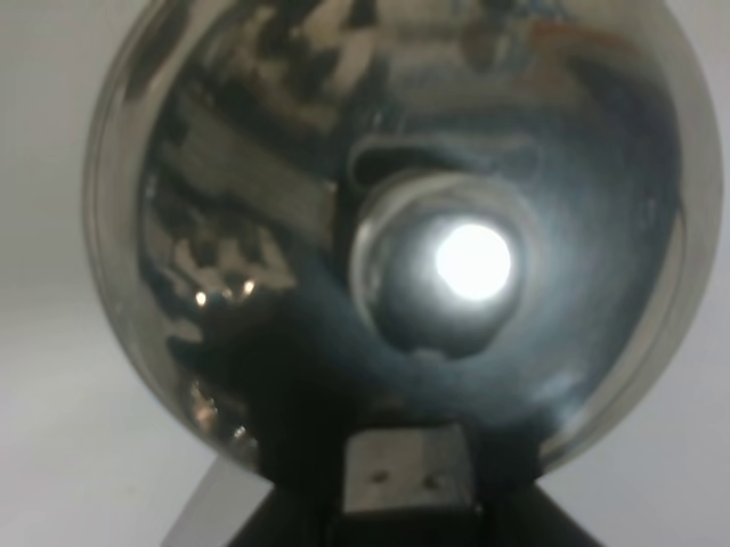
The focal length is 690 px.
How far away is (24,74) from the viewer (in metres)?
0.158

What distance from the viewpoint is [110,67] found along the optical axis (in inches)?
6.79

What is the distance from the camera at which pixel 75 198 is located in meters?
0.192

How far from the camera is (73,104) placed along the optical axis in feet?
0.565

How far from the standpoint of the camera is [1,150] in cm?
16.6

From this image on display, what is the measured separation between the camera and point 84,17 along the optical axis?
0.524 ft

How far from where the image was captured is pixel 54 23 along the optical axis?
0.155m

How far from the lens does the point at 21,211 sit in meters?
0.181

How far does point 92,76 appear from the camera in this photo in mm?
171
